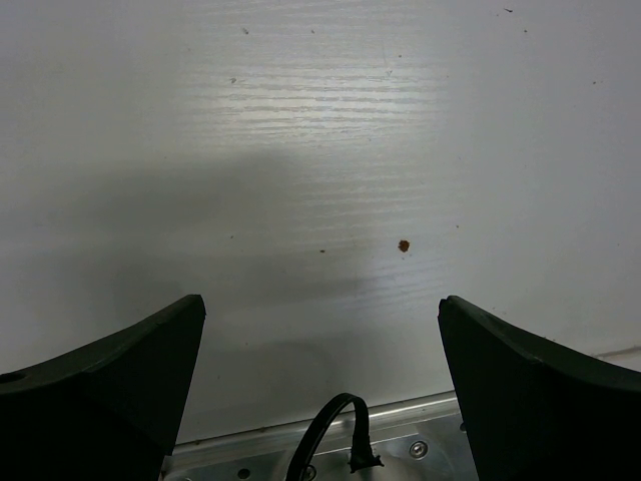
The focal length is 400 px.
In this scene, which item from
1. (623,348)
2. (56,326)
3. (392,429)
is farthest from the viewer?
(623,348)

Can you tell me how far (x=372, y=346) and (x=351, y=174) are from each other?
3.37 inches

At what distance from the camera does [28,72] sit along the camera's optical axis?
0.15 m

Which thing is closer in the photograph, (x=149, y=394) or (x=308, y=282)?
(x=149, y=394)

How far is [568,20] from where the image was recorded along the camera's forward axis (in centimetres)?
18.0

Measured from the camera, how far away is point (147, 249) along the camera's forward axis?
6.68 inches

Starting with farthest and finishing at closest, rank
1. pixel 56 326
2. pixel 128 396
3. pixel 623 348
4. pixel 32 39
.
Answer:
pixel 623 348 > pixel 56 326 > pixel 32 39 > pixel 128 396

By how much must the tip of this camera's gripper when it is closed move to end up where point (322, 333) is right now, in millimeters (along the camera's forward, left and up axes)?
(43, 0, -21)

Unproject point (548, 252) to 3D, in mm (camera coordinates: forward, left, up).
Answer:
(204, -115, -3)

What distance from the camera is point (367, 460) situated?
0.19 meters

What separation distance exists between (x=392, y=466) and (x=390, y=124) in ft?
0.52

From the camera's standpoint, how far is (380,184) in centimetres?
18.1

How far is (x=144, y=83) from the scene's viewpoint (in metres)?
0.16

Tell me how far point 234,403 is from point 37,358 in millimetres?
89

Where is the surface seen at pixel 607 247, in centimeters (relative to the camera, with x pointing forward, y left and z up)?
(21.0, -15.0, -0.1)

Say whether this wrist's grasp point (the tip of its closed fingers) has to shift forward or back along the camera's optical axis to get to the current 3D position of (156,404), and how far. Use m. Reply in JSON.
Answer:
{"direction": "back", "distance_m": 0.044}

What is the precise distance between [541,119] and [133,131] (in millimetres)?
185

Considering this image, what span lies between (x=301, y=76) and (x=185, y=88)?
4.8 centimetres

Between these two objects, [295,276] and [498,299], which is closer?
[295,276]

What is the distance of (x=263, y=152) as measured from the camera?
170 millimetres

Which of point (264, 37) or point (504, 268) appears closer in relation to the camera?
point (264, 37)

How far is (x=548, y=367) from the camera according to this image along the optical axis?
80 millimetres

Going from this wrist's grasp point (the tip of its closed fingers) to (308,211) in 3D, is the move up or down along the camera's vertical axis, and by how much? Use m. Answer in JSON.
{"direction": "up", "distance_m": 0.037}

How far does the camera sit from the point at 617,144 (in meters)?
0.20

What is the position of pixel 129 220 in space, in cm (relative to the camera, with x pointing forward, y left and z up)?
(16.6, 8.4, 1.0)

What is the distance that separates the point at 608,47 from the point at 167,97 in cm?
20.4

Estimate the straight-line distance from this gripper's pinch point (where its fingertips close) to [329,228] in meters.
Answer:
0.04
